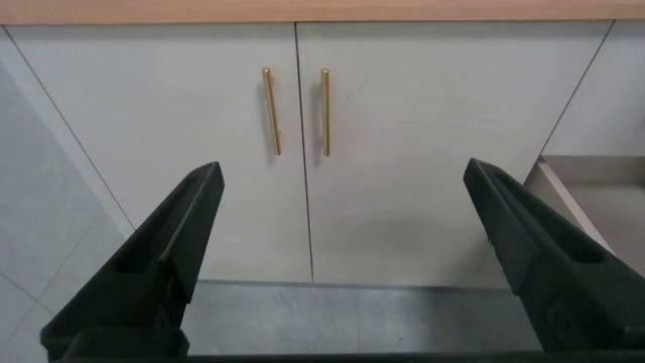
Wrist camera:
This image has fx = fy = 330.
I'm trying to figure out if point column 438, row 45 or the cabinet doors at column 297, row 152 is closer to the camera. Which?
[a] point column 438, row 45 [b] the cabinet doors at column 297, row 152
[a] point column 438, row 45
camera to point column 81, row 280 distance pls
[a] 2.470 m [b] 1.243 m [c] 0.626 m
[c] 0.626 m
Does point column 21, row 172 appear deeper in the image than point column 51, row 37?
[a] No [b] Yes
[b] Yes
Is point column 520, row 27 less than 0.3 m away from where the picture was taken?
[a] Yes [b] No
[b] No
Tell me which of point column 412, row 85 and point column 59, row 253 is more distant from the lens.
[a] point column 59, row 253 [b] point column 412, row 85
[a] point column 59, row 253
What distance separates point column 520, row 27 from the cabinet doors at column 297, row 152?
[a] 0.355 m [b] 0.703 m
[a] 0.355 m
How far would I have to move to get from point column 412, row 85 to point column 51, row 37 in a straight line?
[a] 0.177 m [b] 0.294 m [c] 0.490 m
[c] 0.490 m
